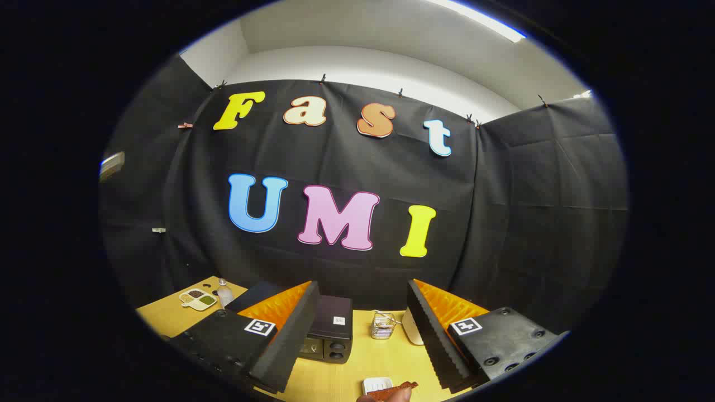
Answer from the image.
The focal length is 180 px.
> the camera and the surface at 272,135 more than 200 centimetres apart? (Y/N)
N
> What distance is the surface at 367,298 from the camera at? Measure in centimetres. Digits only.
82.5
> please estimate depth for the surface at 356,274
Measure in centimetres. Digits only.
82.4
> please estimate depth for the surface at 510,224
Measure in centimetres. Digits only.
71.2
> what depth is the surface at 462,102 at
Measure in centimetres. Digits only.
97.4
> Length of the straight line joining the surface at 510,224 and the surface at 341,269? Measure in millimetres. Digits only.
893
